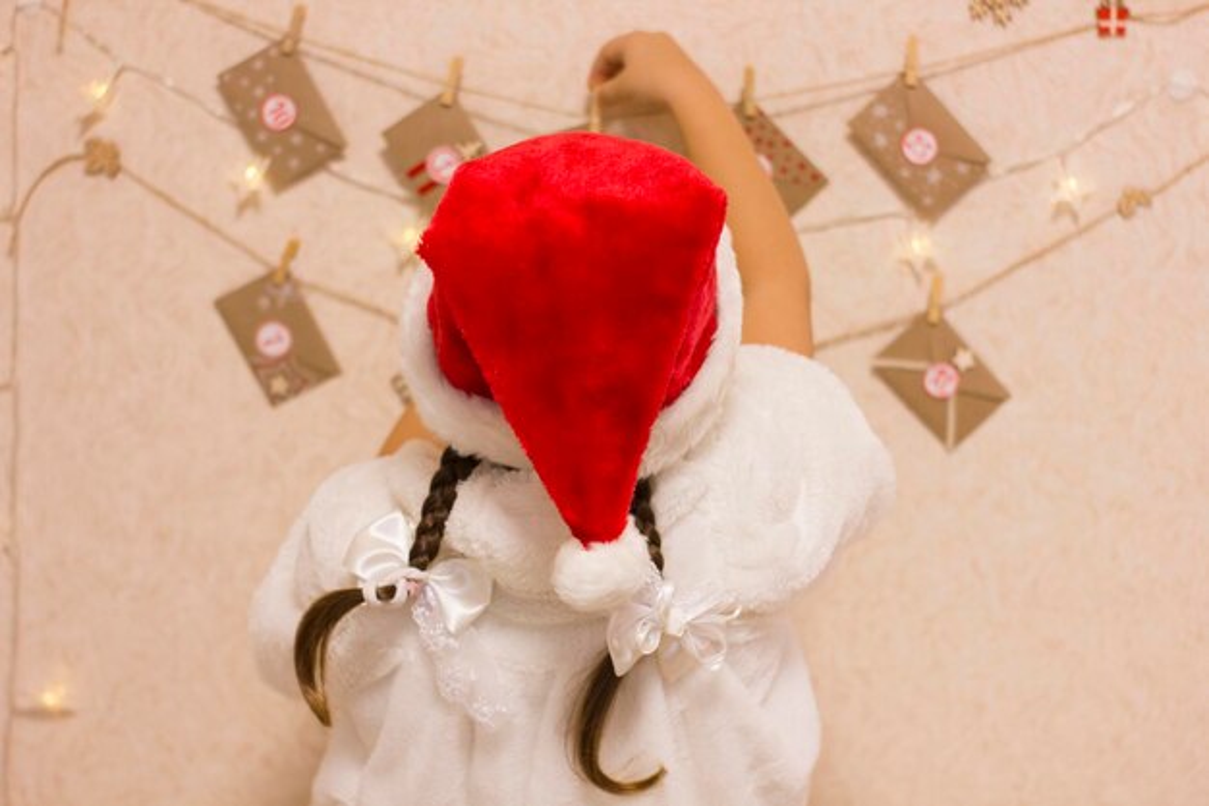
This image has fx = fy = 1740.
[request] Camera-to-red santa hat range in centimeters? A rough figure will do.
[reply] Somewhere near 113 centimeters.
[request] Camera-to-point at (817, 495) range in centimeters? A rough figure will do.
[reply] Somewhere near 142 centimeters.
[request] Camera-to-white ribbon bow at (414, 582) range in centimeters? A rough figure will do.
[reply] Somewhere near 132 centimeters.
